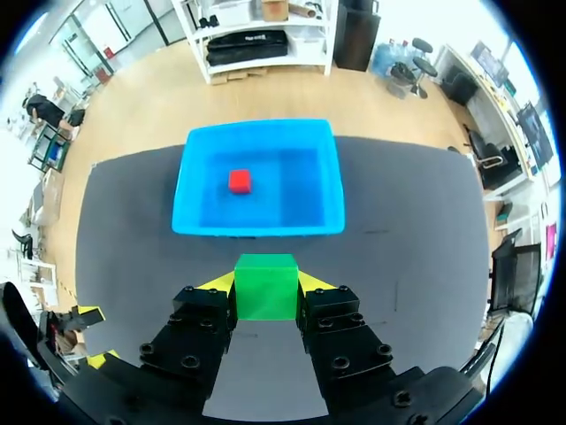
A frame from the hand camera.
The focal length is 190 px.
depth to the point at (129, 203): 33.2 cm
the green cube at pixel (264, 295) depth estimate: 9.3 cm
measured depth of the point at (228, 357): 23.5 cm
camera range to the point at (198, 154): 29.2 cm
the green cube at pixel (264, 295)–the point at (129, 203) distance: 40.1 cm
the point at (239, 278) distance from lens: 9.3 cm
distance from the point at (198, 154) to the point at (299, 81): 149.2 cm
the point at (299, 81) camera range: 134.7 cm
